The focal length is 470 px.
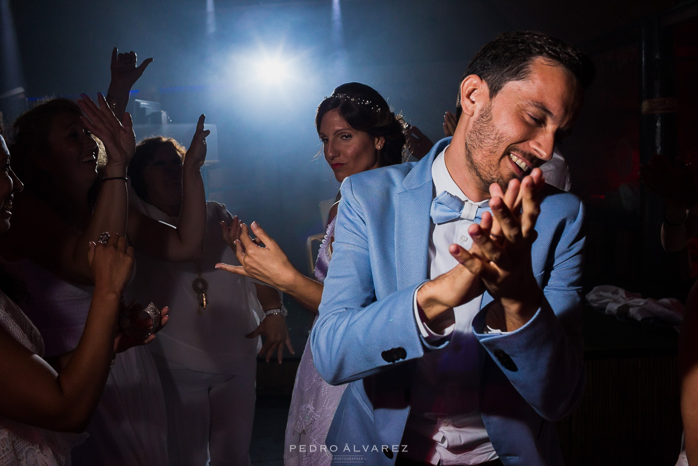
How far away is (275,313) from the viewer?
209 centimetres

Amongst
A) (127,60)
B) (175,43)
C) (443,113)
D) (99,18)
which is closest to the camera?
(127,60)

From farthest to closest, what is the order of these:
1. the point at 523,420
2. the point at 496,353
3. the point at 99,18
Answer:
the point at 99,18, the point at 523,420, the point at 496,353

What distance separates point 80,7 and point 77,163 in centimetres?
302

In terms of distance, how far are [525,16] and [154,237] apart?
463 centimetres

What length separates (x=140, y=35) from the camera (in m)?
4.43

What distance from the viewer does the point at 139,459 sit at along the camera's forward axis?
1689 millimetres

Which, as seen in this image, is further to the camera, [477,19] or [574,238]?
[477,19]

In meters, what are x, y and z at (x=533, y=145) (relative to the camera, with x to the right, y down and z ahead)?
(0.35, -0.17, 0.88)

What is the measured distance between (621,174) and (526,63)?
4.98 m

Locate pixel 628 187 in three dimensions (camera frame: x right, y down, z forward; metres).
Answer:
(2.75, -0.44, 4.59)

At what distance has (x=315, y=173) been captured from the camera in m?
6.12

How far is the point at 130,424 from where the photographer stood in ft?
5.53

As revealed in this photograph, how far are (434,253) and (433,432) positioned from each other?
14.6 inches

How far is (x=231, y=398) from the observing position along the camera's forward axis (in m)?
2.12

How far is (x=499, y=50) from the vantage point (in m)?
0.92

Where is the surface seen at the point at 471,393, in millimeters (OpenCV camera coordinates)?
(251, 328, 955)

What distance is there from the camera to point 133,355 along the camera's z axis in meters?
1.75

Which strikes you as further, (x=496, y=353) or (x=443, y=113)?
(x=443, y=113)

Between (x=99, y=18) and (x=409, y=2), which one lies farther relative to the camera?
(x=409, y=2)

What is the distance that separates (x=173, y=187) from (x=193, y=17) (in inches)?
143

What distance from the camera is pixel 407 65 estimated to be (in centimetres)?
580

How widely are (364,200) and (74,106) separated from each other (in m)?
1.37
